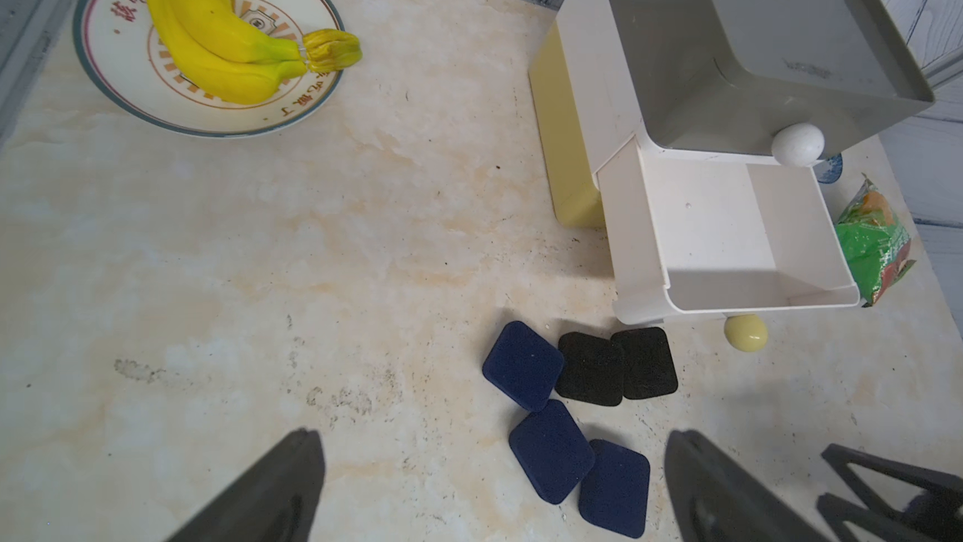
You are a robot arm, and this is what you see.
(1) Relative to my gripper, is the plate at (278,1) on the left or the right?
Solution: left
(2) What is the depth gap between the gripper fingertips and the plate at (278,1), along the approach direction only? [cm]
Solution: 34.9
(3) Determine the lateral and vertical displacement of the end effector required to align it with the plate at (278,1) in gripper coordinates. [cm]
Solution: left: 19.5 / up: 10.7
